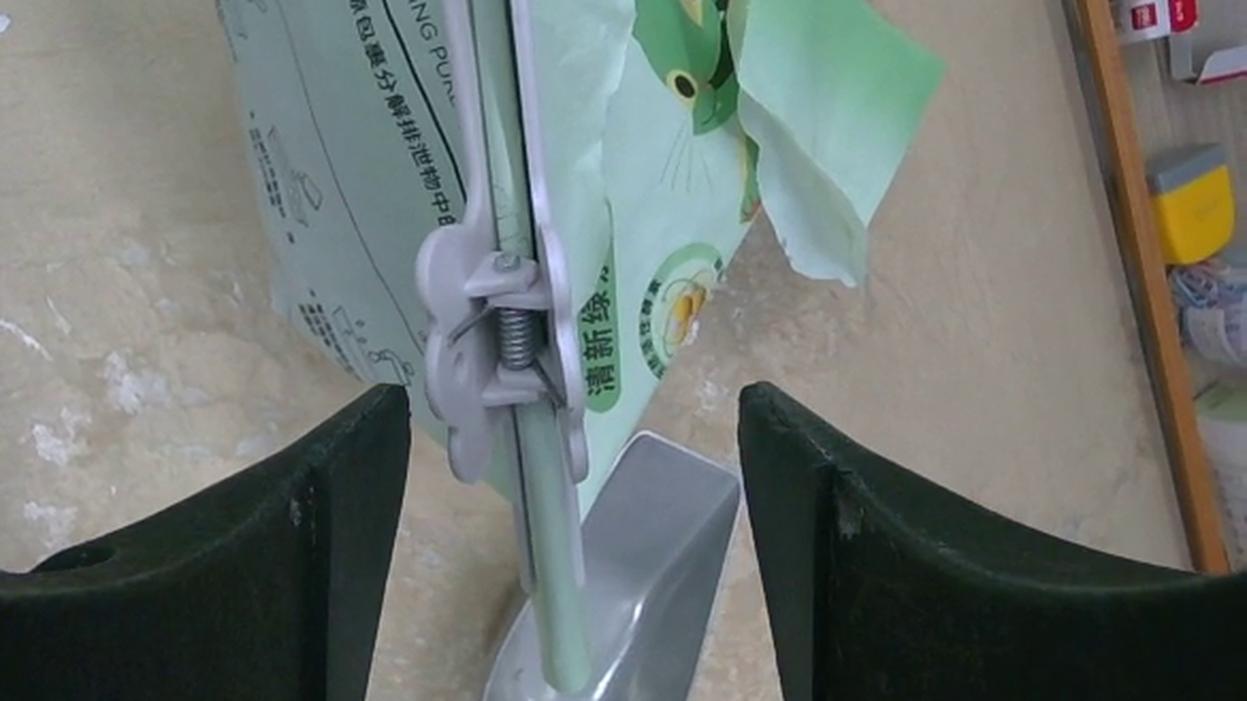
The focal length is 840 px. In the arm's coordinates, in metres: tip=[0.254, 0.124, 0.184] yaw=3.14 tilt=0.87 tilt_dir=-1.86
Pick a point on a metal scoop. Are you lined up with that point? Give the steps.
Metal scoop: pixel (661, 520)
Going straight down, the gripper lands at: (572, 398)
Gap right in the picture ≈ 0.088 m
Gap up in the picture ≈ -0.081 m
Picture right, in the arm's axes = (cos(yaw), sin(yaw)) = (cos(3.14), sin(3.14)) = (-1.000, 0.002)
Picture up, in the arm's axes = (-sin(yaw), cos(yaw)) = (-0.002, -1.000)
Move = gap right × picture right + gap up × picture up = 0.088 × (-1.000, 0.002) + (-0.081) × (-0.002, -1.000) = (-0.088, 0.081) m
New position = tip + move = (0.254, 0.124) + (-0.088, 0.081) = (0.166, 0.205) m
Length of the move = √((-0.088)² + 0.081²) = 0.120 m
Lined up (within 0.02 m)? 0.120 ≥ 0.02, so no
